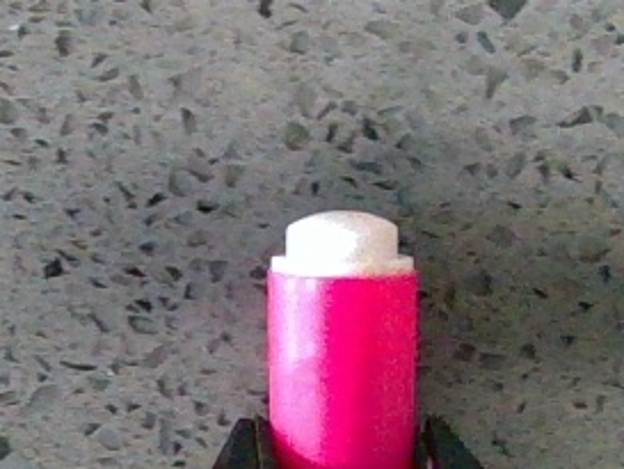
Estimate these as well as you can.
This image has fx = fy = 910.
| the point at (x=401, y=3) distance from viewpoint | 9.9 cm |
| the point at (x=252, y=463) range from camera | 9.0 cm |
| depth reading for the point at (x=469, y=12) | 9.9 cm |
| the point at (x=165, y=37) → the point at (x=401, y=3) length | 2.6 cm |
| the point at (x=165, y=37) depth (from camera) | 9.9 cm |
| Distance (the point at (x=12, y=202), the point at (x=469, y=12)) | 5.4 cm |
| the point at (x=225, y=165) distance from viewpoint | 10.0 cm |
